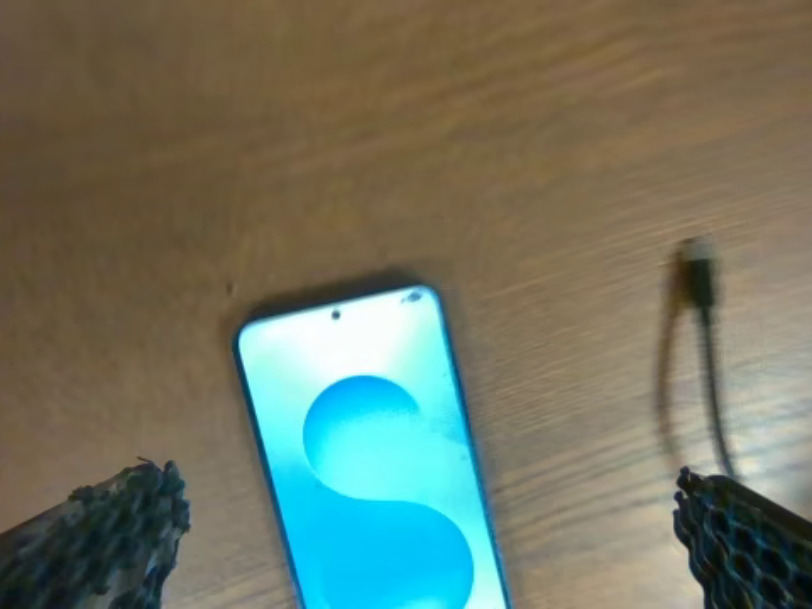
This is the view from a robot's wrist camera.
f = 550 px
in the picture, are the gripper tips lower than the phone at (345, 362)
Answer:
Yes.
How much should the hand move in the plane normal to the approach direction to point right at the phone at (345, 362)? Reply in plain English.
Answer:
The alignment correction needed for the phone at (345, 362) in gripper coordinates is 3.4 centimeters to the left and 3.2 centimeters down.
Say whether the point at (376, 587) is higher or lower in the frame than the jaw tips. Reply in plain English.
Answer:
The point at (376, 587) is lower in the frame.
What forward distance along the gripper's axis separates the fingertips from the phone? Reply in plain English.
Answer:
Along where the gripper points, the separation between its tips and the phone is 9.6 centimeters.
